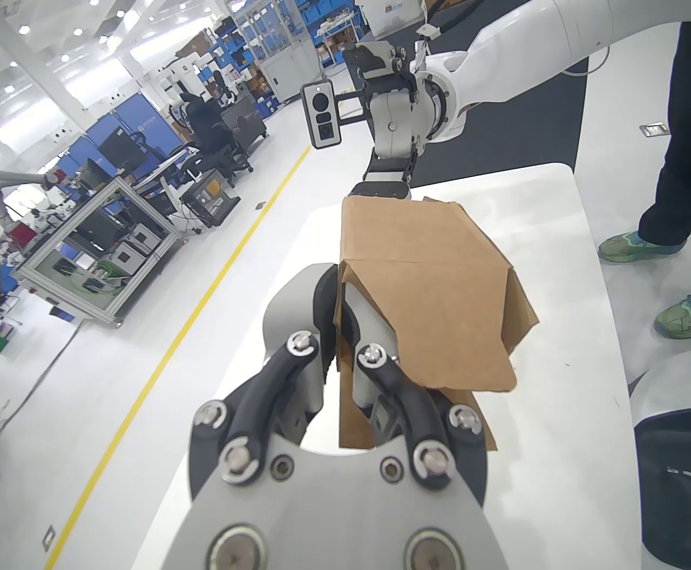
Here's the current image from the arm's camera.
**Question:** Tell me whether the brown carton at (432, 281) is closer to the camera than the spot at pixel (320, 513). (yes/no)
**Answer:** No.

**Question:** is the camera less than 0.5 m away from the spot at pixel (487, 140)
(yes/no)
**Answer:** No.

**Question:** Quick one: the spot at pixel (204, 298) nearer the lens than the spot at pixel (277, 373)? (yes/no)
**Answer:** No.

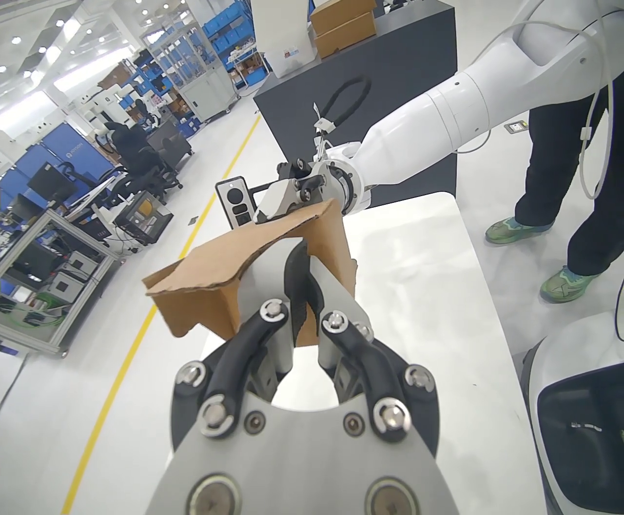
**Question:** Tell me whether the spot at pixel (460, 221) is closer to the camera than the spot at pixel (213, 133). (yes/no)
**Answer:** Yes.

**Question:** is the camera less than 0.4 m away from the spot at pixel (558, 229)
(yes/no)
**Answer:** No.

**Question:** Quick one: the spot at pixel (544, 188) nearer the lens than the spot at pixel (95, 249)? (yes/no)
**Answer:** Yes.

